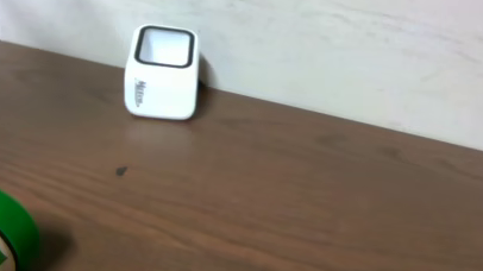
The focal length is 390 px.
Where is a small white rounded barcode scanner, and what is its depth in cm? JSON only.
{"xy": [163, 57], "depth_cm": 49.1}
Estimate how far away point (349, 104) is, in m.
0.573
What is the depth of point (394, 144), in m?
0.539
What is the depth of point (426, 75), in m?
0.529
